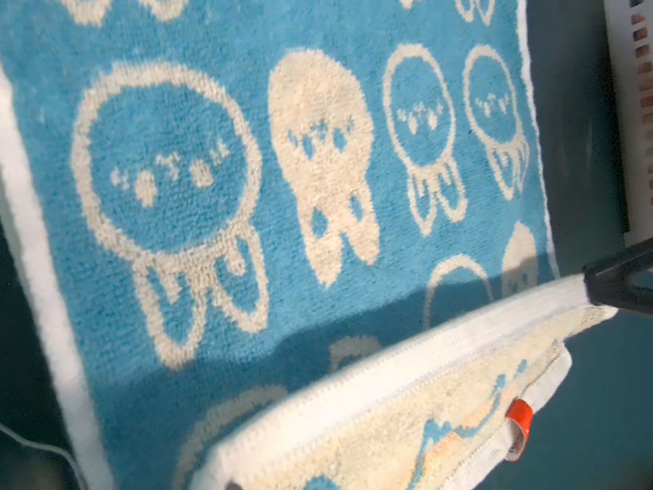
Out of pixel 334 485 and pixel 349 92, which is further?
pixel 349 92

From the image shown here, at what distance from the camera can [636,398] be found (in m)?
0.387

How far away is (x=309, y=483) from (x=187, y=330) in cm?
5.3

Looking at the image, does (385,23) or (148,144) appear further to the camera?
(385,23)

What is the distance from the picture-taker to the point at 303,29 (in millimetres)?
137

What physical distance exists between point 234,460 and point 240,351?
2.6 cm

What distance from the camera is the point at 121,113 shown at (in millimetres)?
91

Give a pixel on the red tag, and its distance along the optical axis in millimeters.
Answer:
(517, 416), 223 millimeters

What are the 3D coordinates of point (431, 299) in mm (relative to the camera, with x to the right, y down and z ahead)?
(37, 19, 181)

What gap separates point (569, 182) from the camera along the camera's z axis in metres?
0.311

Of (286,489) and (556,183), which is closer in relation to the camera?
(286,489)

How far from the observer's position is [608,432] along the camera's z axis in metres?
0.344

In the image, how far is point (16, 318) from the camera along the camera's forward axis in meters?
0.080

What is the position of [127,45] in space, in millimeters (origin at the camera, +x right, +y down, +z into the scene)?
(-46, -43, 93)

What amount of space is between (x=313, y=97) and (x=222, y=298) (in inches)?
2.62

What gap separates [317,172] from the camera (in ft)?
0.454

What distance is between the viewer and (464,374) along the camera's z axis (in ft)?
0.587

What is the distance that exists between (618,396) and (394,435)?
273mm
